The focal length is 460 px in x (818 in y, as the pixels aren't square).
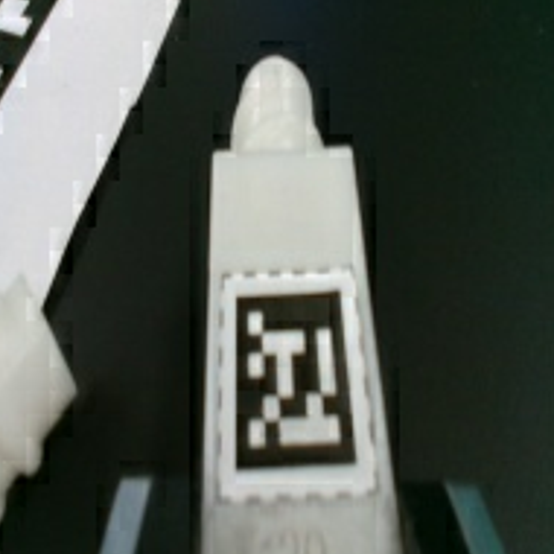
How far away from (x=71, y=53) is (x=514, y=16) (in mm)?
162

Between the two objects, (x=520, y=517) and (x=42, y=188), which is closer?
(x=520, y=517)

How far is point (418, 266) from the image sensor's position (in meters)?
0.129

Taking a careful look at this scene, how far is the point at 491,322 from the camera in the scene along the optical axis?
0.397 feet

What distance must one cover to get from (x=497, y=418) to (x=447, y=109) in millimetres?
63

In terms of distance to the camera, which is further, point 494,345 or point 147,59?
point 147,59

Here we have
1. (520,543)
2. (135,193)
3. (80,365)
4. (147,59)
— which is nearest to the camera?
(520,543)

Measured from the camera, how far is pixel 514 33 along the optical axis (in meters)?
0.162

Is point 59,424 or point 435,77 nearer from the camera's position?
point 59,424

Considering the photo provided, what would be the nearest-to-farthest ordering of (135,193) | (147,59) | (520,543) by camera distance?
(520,543) → (135,193) → (147,59)

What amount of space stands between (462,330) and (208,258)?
0.070 metres

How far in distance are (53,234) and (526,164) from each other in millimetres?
143

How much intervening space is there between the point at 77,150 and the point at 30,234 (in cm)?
2.3

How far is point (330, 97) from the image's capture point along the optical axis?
156 millimetres

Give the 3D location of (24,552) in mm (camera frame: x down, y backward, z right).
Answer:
(36, -106, -58)

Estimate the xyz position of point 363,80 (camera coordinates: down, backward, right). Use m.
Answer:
(-0.038, -0.158, 0.029)

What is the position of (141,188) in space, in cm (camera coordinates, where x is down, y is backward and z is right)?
(-1.6, -14.5, -4.3)

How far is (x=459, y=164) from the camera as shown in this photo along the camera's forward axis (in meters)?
0.141

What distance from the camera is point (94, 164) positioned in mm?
150

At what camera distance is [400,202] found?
13.7cm

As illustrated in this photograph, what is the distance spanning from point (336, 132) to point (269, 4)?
0.048 metres

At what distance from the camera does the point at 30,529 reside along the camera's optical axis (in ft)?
0.353

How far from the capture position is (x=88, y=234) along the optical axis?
0.458 feet
